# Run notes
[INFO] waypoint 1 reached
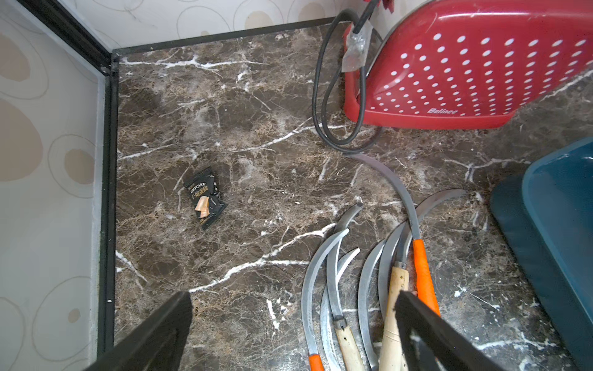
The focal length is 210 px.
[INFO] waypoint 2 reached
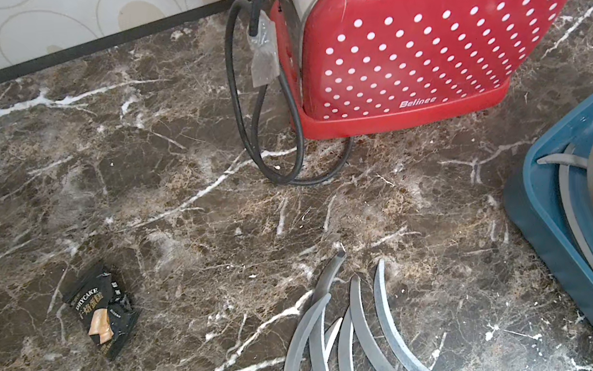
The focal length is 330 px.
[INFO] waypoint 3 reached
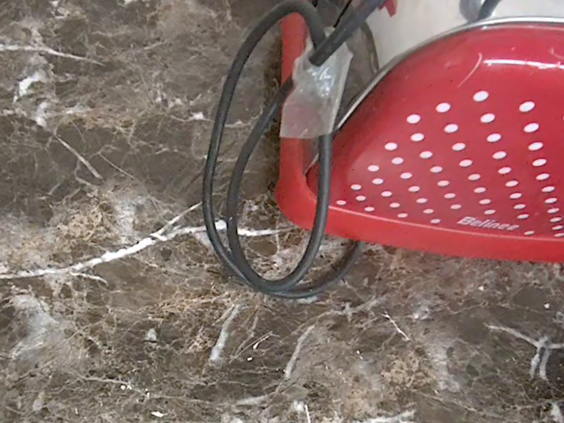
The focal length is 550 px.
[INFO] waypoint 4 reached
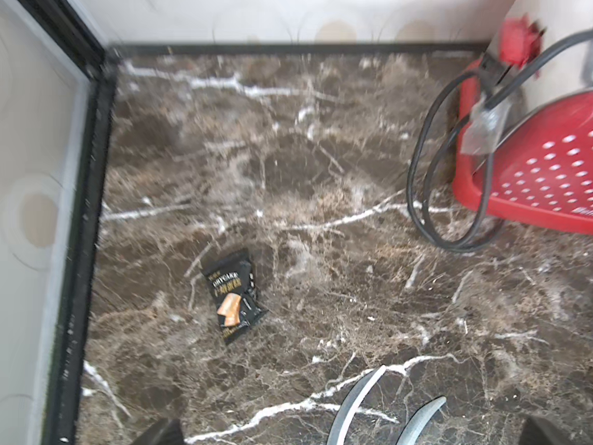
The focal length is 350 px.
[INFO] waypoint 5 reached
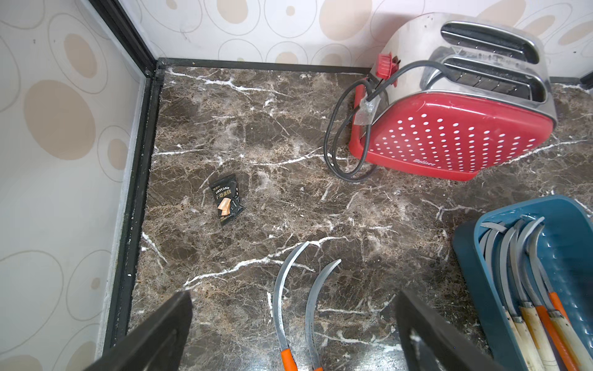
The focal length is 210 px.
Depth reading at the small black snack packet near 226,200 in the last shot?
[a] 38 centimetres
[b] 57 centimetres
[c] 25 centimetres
a
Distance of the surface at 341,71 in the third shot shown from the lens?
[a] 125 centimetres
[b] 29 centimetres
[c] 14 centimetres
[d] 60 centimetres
b
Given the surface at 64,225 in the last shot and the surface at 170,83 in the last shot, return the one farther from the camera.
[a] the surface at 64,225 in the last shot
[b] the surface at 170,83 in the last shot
b
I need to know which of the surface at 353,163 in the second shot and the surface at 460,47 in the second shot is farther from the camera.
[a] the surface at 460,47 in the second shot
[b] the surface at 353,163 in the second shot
b
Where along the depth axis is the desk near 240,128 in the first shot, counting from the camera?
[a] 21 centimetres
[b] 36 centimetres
b
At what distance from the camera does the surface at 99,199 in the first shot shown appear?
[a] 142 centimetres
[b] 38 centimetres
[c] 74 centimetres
b
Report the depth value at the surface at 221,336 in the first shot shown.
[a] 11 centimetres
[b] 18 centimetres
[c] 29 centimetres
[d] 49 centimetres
c
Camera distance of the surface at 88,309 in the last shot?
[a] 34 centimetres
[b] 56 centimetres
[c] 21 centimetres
a
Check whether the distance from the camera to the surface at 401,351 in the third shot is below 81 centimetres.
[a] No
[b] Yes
b
